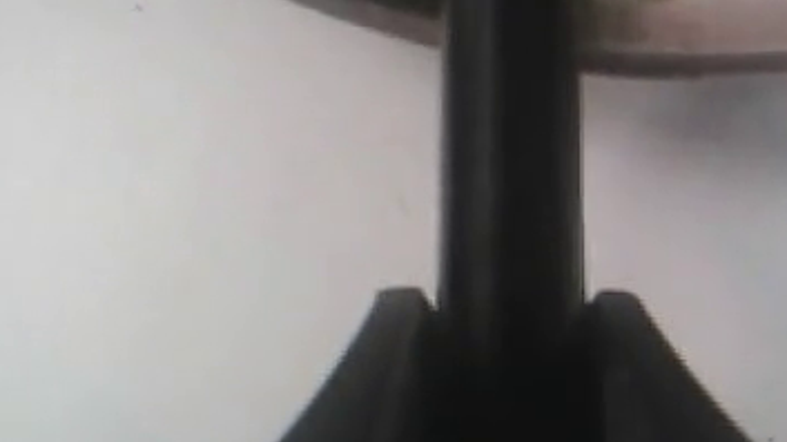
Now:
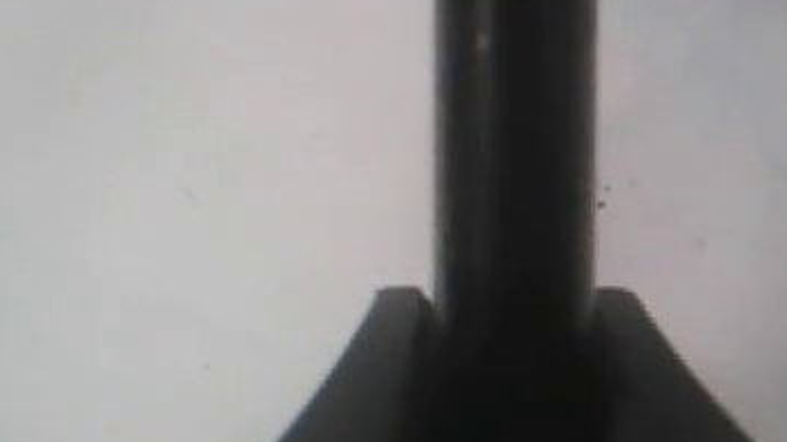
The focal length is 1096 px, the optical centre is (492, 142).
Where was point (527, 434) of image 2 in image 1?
on the gripper
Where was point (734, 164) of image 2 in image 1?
out of view
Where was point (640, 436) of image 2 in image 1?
on the gripper
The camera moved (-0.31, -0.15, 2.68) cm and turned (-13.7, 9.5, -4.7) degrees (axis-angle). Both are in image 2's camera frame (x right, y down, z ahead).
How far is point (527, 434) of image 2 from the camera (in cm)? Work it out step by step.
Same point in image 1: it moves with the camera, so can't triangulate
Estimated depth: about 9.4 cm
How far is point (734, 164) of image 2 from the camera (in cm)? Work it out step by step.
Same point in image 1: out of view, so can't triangulate
Estimated depth: about 12.7 cm
